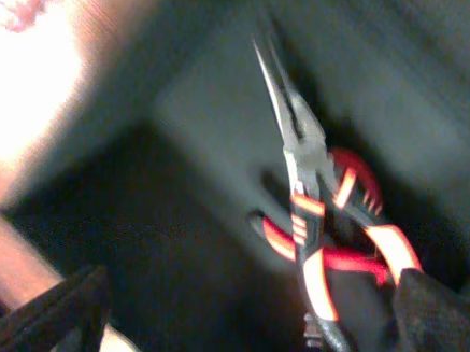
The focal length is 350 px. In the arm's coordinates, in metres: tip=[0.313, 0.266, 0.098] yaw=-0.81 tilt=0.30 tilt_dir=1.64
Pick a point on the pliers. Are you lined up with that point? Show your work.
Pliers: pixel (323, 191)
Spot straight below the gripper: (291, 189)
Gap right in the picture ≈ 0.016 m
Gap up in the picture ≈ 0.000 m
Picture right, in the arm's axes = (cos(yaw), sin(yaw)) = (cos(-0.81), sin(-0.81)) = (0.689, -0.724)
Picture up, in the arm's axes = (-sin(yaw), cos(yaw)) = (0.724, 0.689)
Move = gap right * picture right + gap up * picture up = 0.016 * (0.689, -0.724) + 0.000 * (0.724, 0.689) = (0.011, -0.012) m
Target = tip + move = (0.313, 0.266) + (0.011, -0.012) = (0.324, 0.254) m
Distance to move = sqrt(0.011^2 + (-0.012)^2) = 0.016 m
Lined up (within 0.02 m)? 0.016 < 0.02, so yes
